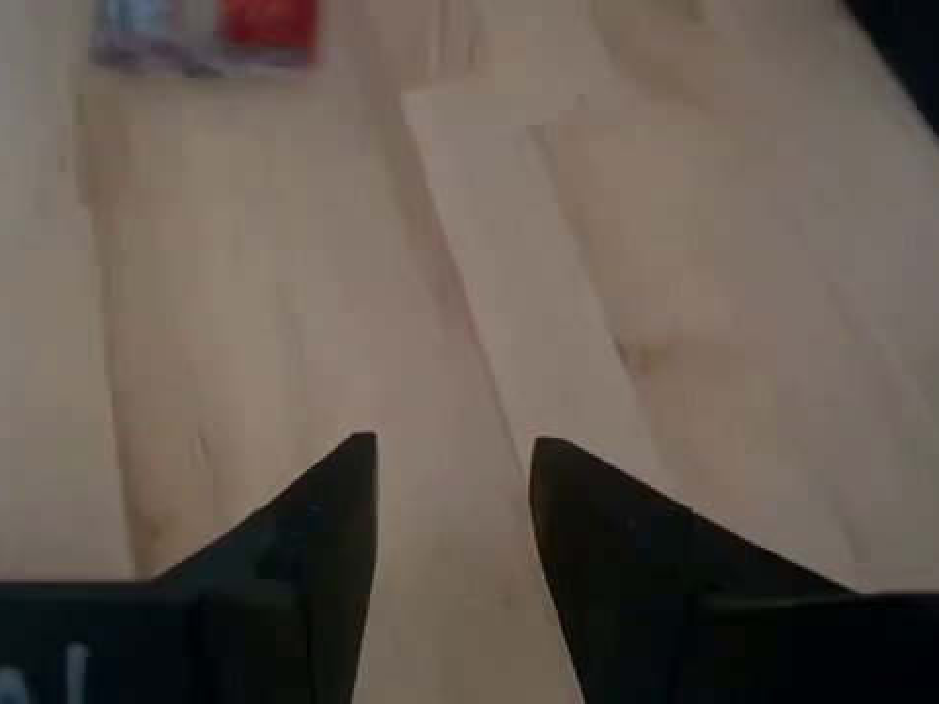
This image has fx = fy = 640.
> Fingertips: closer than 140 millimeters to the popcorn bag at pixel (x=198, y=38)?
Nope.
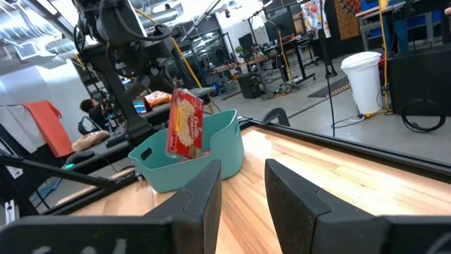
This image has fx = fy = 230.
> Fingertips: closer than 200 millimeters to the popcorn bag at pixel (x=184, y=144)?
Nope.
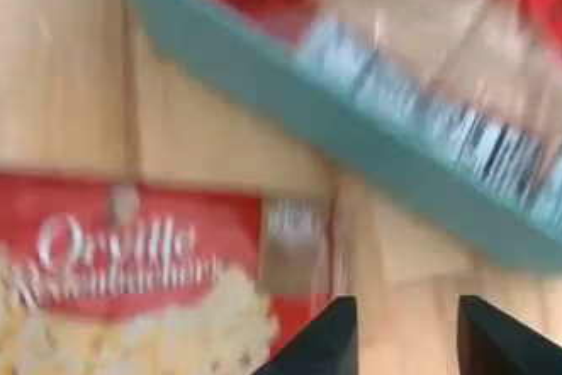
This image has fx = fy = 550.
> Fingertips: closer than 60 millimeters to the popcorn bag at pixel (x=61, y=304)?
Nope.
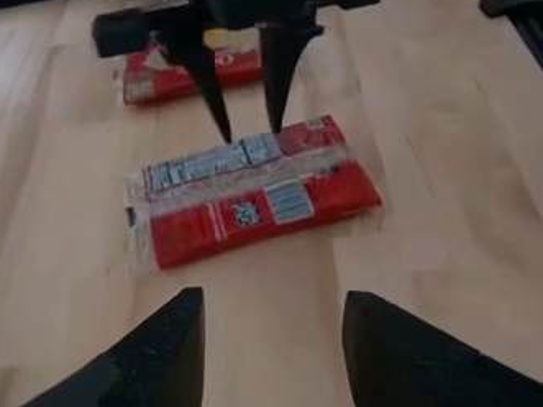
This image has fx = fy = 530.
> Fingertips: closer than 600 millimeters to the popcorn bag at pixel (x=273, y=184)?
Yep.
